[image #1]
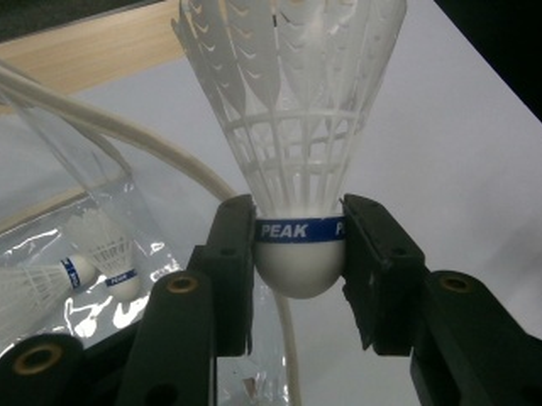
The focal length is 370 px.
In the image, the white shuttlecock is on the left.
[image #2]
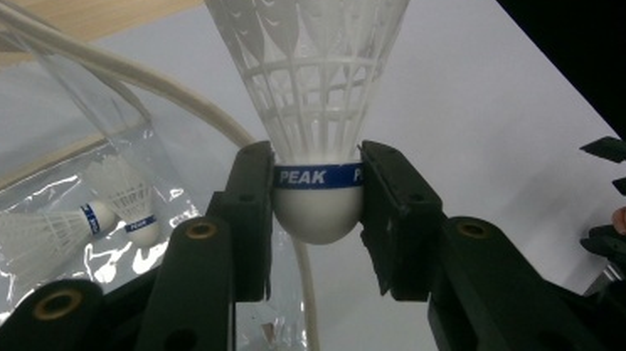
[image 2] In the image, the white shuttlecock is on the left.
